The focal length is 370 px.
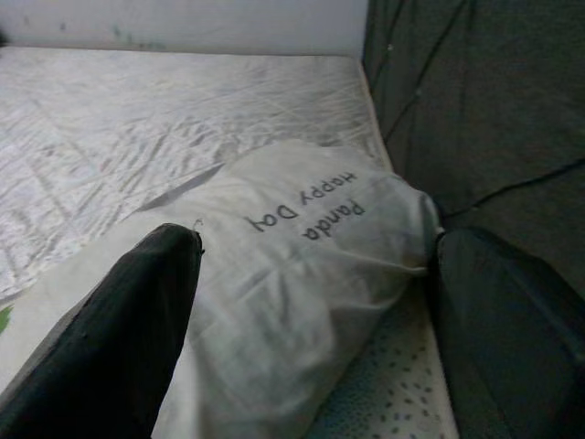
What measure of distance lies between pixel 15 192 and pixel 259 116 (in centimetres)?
52.4

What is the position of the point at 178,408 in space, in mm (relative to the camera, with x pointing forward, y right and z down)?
(270, -83, 139)

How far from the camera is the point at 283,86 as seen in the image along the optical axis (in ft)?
3.419

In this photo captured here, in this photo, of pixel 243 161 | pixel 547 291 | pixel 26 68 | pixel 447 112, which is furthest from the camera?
pixel 26 68

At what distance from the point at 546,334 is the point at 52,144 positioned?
0.961m

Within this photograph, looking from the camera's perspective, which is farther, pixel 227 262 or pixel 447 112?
pixel 447 112

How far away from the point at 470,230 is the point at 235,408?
25.5 cm

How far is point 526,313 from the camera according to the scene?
2.70 inches

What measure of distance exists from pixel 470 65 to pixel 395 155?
1.018 ft

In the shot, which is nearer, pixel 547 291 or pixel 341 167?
pixel 547 291

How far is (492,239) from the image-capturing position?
8.6 centimetres

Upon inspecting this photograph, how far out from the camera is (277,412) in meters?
0.303

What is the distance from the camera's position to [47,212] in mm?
654

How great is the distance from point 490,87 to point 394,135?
0.366 meters

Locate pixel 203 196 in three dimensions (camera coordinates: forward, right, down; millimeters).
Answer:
(428, -103, -23)

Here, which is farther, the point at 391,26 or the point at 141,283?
the point at 391,26

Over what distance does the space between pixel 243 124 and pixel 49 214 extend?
442 mm

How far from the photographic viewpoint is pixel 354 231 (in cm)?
40.4

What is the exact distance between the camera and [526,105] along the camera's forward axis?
303 millimetres

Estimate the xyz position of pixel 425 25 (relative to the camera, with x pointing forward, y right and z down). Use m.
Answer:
(0.557, 0.198, -0.285)

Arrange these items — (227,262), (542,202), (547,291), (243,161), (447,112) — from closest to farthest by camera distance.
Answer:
1. (547,291)
2. (542,202)
3. (227,262)
4. (447,112)
5. (243,161)

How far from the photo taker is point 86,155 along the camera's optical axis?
2.585 feet

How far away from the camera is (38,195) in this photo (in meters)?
0.688
